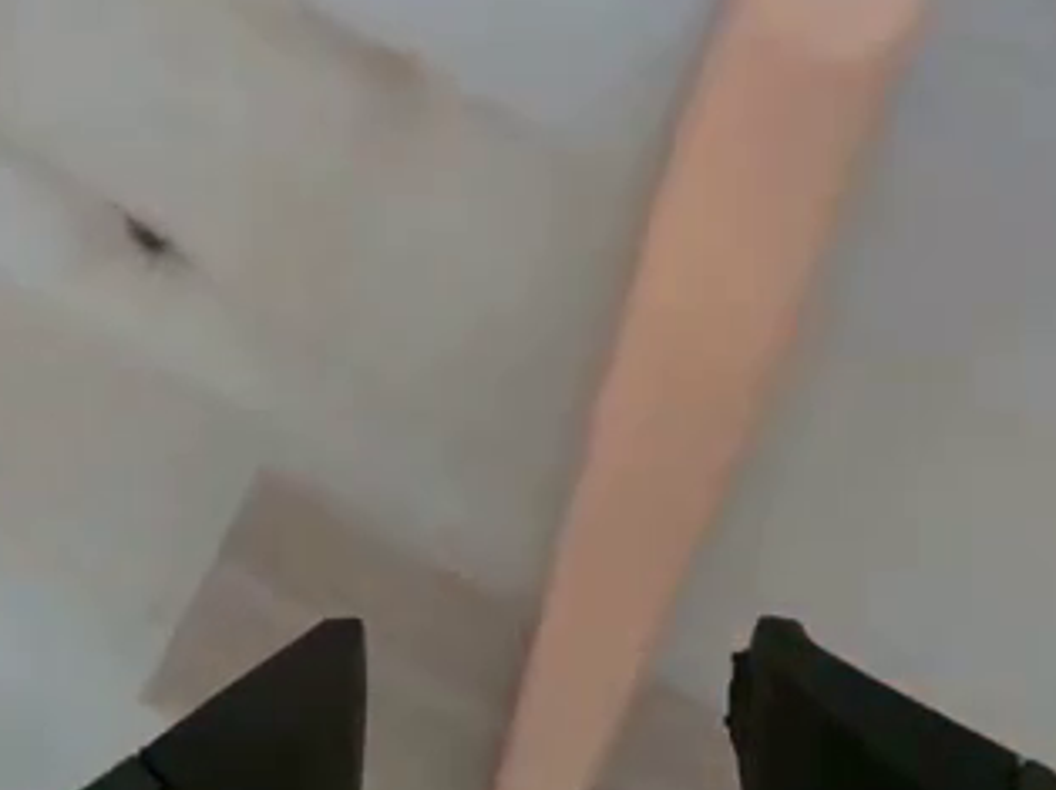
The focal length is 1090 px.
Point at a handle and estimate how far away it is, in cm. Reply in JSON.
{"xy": [818, 25], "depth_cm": 11.3}
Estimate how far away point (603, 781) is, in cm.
14.4
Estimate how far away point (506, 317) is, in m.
0.130
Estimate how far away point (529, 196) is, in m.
0.126
